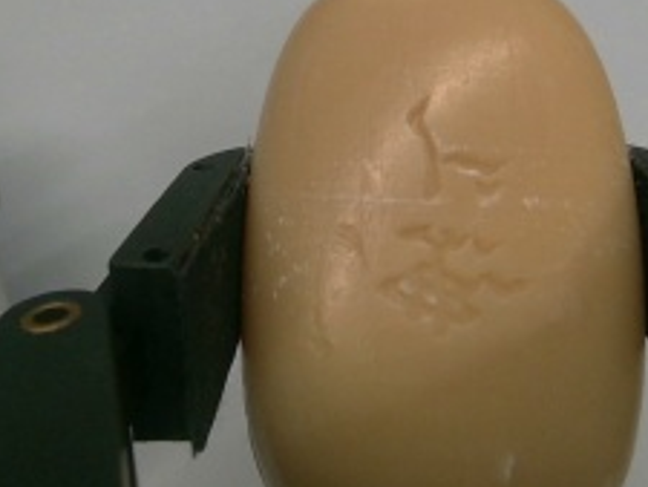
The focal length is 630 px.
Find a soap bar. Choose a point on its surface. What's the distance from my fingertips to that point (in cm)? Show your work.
Where the fingertips would meet: pixel (422, 197), depth ≈ 11.4 cm
Soap bar: pixel (442, 304), depth ≈ 7.5 cm
Ahead = object depth − fingertip depth = 7.5 − 11.4 = -3.9 cm
Right of the fingertips ≈ -0.1 cm
Down from the fingertips ≈ 1.0 cm
Total distance = √(ahead² + right² + down²) = √((-3.9)² + (-0.1)² + 1.0²) = 4.0 cm
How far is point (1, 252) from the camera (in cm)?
19.3
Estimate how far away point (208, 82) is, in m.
0.22
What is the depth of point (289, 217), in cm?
8.2
